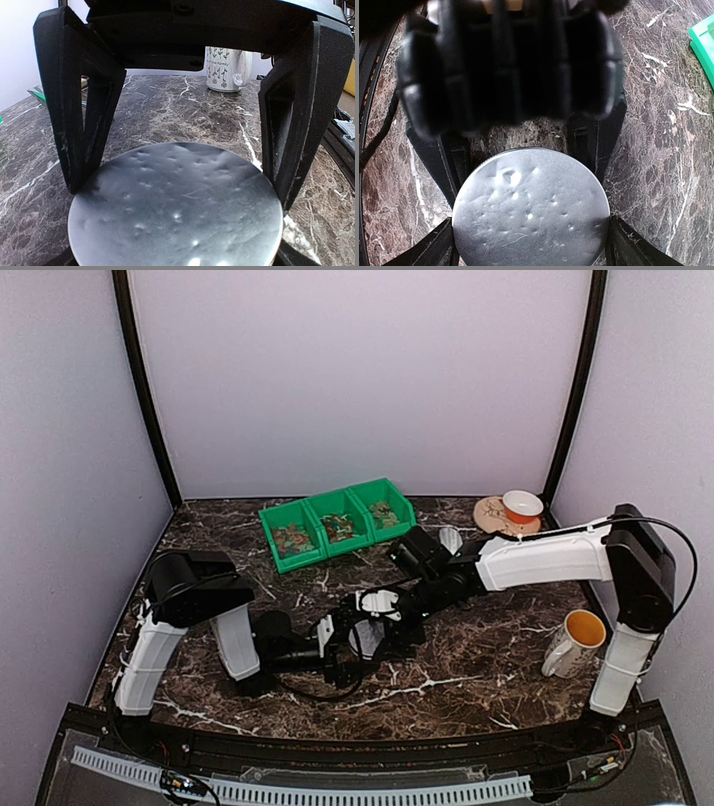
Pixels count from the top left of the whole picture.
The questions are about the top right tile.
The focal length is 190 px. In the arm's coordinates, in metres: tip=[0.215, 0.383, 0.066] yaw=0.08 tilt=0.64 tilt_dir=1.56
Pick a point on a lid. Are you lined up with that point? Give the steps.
Lid: at (531, 213)
Spot straight below the gripper: (532, 229)
Gap right in the picture ≈ -0.001 m
Gap up in the picture ≈ 0.012 m
Picture right, in the arm's axes = (cos(yaw), sin(yaw)) = (cos(0.08), sin(0.08)) = (0.997, 0.080)
Picture up, in the arm's axes = (-sin(yaw), cos(yaw)) = (-0.080, 0.997)
Move = gap right * picture right + gap up * picture up = -0.001 * (0.997, 0.080) + 0.012 * (-0.080, 0.997) = (-0.002, 0.012) m
Goal = tip + move = (0.215, 0.383) + (-0.002, 0.012) = (0.213, 0.395) m
Distance to move = sqrt((-0.002)^2 + 0.012^2) = 0.012 m
Lined up (within 0.02 m)? 0.012 < 0.02, so yes
